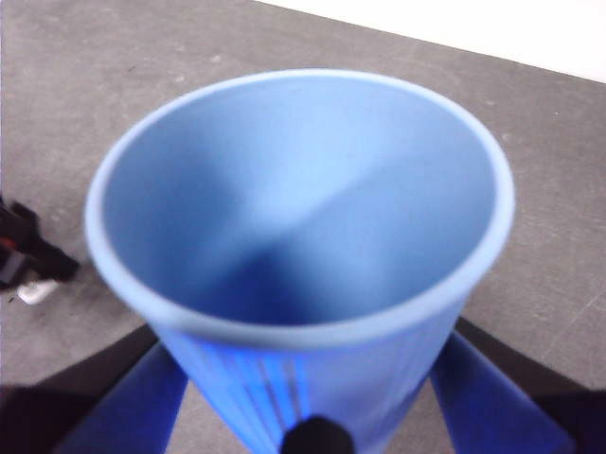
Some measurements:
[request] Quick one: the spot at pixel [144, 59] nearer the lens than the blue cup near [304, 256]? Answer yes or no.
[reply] No.
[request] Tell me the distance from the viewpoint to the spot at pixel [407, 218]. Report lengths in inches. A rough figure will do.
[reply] About 4 in from the camera.
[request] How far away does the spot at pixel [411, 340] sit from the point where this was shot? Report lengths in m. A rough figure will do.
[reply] Maybe 0.06 m.
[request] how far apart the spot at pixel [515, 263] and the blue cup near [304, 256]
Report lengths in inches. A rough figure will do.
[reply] It's about 14 in.
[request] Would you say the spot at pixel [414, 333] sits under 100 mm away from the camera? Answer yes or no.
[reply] Yes.
